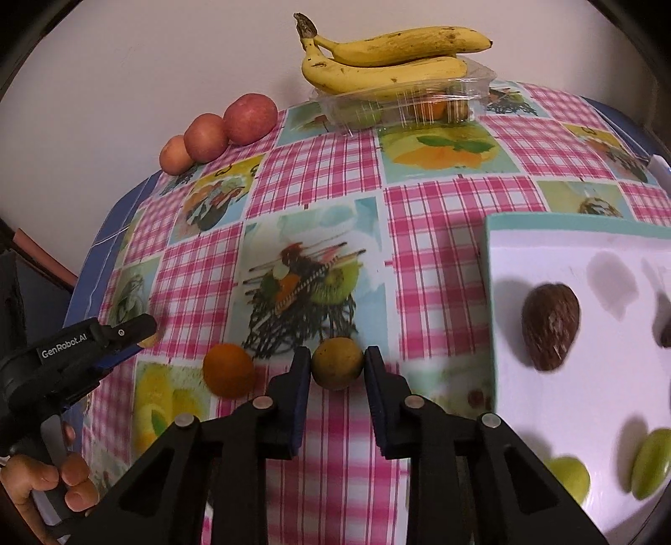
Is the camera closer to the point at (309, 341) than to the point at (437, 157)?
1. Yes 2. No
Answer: 1.
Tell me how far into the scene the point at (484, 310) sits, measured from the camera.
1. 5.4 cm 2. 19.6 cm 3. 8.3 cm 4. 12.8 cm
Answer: 4.
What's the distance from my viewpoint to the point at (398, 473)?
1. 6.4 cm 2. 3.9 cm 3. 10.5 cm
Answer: 3.
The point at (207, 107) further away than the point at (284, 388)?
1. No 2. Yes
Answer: 2.
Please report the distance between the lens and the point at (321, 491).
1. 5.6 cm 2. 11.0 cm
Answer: 2.
